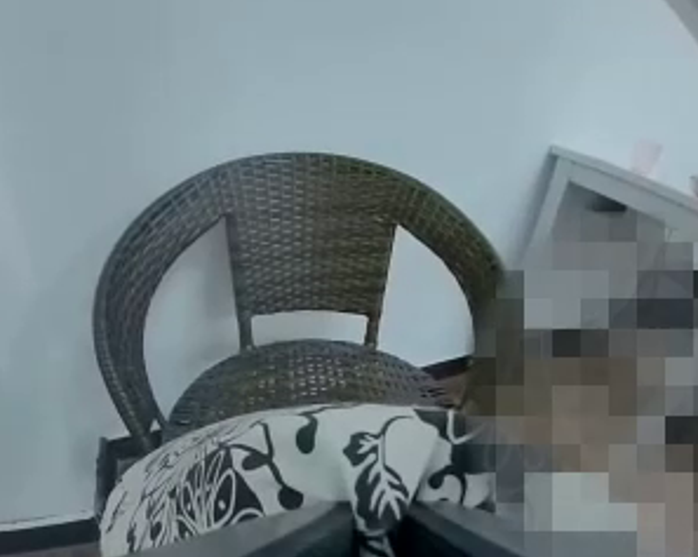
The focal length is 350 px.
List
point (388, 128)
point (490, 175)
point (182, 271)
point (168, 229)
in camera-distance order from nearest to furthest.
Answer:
point (168, 229) → point (182, 271) → point (388, 128) → point (490, 175)

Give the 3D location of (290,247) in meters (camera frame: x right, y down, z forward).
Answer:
(-0.097, -0.051, 0.584)

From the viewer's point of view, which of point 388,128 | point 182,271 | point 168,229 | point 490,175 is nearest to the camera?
point 168,229

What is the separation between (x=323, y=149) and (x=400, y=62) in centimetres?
21.0

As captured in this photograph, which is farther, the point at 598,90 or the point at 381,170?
the point at 598,90

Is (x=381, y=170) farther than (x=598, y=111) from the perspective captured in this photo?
No

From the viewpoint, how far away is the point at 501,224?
86.6 cm

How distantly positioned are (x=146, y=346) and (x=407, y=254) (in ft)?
1.865

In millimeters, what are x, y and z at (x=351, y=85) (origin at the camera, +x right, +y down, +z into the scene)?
(1, -329, 575)

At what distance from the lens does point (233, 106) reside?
0.522 m

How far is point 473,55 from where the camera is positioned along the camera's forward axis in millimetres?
626

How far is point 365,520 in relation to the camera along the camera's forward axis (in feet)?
0.276

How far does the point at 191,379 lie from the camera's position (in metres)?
0.673

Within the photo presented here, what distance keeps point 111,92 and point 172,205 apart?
0.192 m

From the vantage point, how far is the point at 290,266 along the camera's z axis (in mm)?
590

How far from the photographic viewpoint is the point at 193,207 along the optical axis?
1.643ft

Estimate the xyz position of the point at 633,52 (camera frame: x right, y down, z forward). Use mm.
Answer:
(800, -685, 772)

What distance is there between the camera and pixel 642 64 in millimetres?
808

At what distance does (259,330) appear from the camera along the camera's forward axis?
2.018 ft

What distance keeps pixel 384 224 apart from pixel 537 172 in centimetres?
52.0

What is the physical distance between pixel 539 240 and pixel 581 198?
0.165m

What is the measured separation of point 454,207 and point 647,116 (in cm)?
100.0
